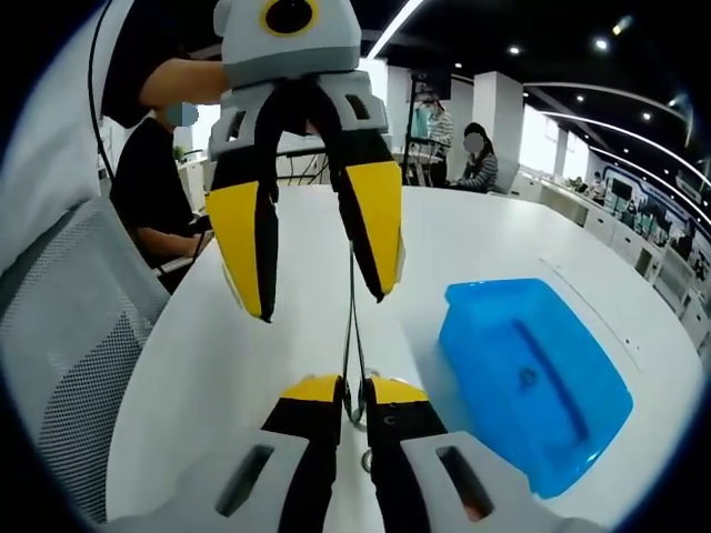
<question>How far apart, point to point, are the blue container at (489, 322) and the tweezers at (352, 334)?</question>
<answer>5.1 inches</answer>
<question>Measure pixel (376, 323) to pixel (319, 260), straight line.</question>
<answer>4.9 inches</answer>
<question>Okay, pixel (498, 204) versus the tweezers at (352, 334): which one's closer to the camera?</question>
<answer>the tweezers at (352, 334)</answer>
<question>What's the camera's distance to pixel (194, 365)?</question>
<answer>5.8 inches</answer>
